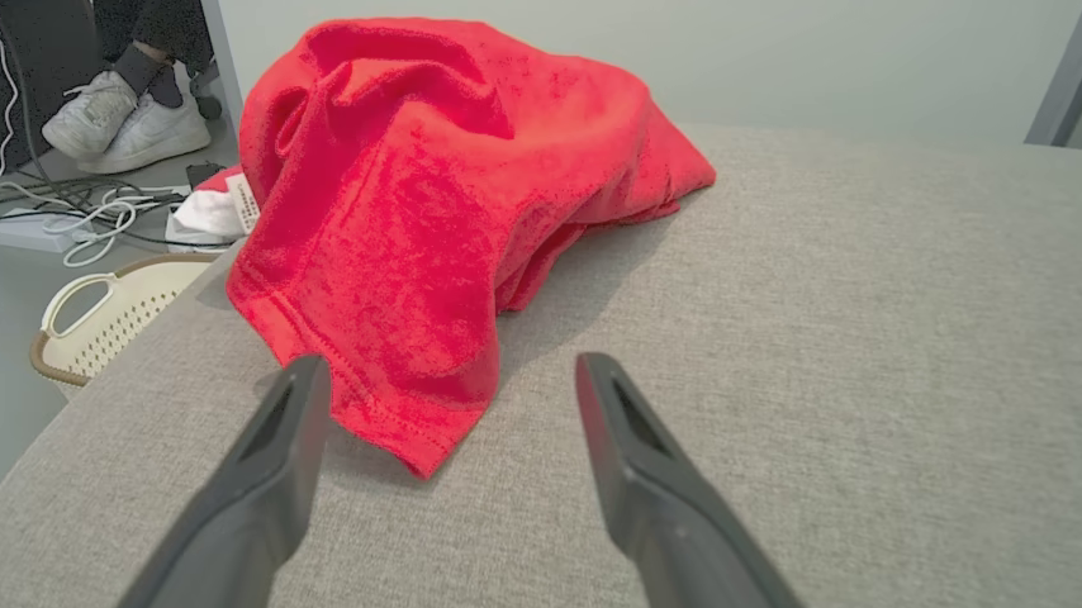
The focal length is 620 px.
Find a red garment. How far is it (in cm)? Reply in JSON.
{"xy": [447, 146], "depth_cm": 21.8}
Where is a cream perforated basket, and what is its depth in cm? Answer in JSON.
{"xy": [76, 348], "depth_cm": 63.2}
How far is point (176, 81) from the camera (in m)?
1.24
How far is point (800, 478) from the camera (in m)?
0.20
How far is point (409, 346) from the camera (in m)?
0.21
